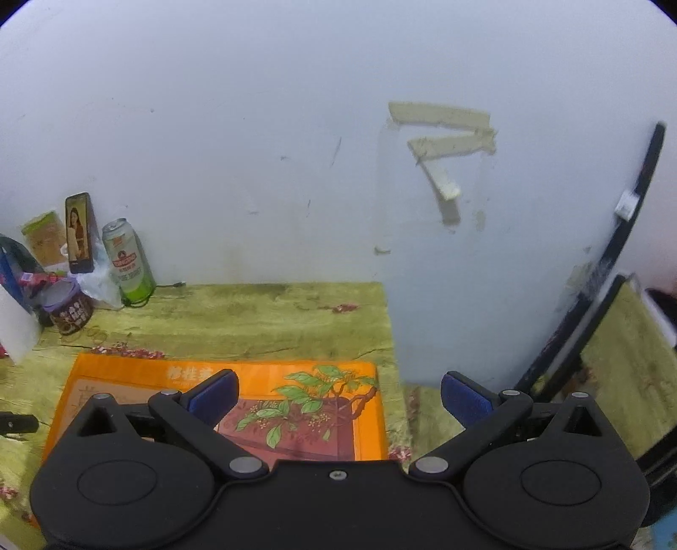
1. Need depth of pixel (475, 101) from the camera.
I'd say 0.387 meters.
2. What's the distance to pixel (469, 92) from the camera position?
0.377 meters.
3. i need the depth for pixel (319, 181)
It's roughly 0.476 meters from the lens.
